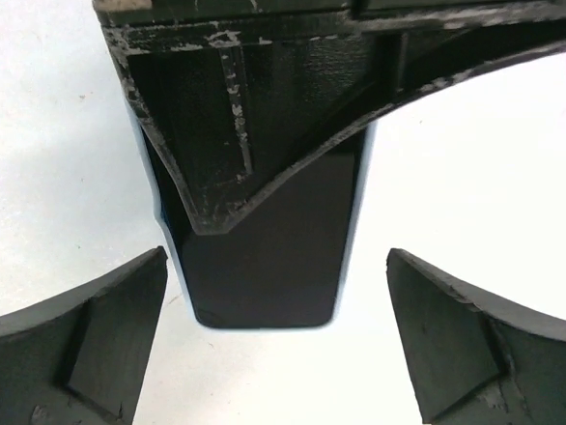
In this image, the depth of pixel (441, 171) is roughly 34 centimeters.
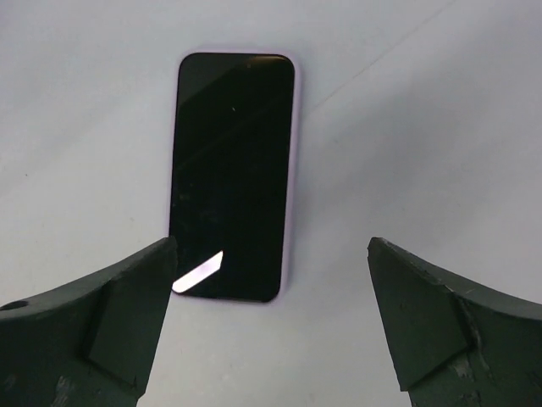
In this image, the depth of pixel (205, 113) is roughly 21 centimeters.
